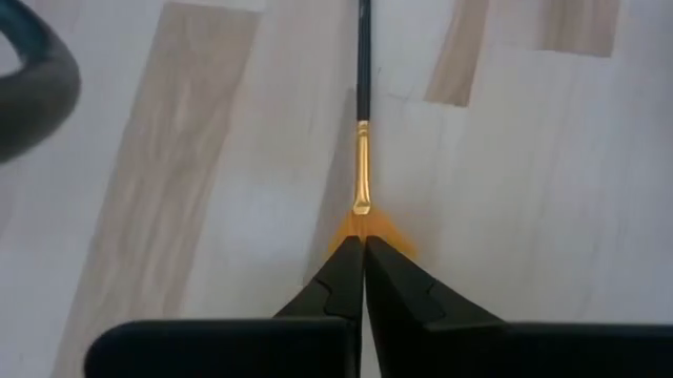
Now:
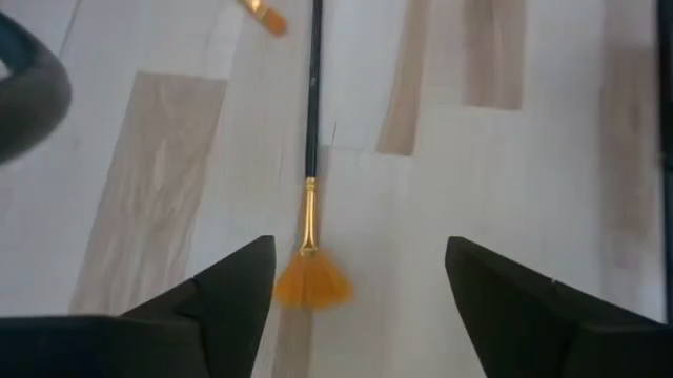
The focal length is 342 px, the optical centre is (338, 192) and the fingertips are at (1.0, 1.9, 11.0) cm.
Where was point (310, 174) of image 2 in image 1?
[363, 117]
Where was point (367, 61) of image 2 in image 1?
out of view
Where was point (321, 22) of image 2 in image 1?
out of view
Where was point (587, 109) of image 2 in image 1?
out of view
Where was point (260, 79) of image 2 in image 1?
[298, 11]
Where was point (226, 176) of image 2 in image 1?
[254, 122]
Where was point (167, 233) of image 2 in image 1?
[188, 178]
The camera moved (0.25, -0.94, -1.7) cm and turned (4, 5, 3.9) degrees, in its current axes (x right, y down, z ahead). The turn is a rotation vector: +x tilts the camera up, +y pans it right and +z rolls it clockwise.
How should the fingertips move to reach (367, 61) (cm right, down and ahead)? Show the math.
In image 1: out of view, so can't triangulate
Depth ≈ 15.7 cm
Right of the camera = (x − centre x) × depth / focal length = (367 − 338) × 15.7 / 342 = 1.3 cm
Down from the camera = (y − centre y) × depth / focal length = (61 − 192) × 15.7 / 342 = -6.0 cm
From the fingertips = (right, down, depth) − fingertips = (1.3, -6.0, 15.7) − (1.0, 1.9, 11.0) = (0.3, -7.9, 4.7) cm
Between the fingers? no
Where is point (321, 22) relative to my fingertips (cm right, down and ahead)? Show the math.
In image 1: out of view, so can't triangulate
Depth ≈ 16.2 cm
Right of the camera = (x − centre x) × depth / focal length = (321 − 338) × 16.2 / 342 = -0.8 cm
Down from the camera = (y − centre y) × depth / focal length = (22 − 192) × 16.2 / 342 = -8.1 cm
From the fingertips = (right, down, depth) − fingertips = (-0.8, -8.1, 16.2) − (1.0, 1.9, 11.0) = (-1.8, -10.0, 5.2) cm
Between the fingers? no
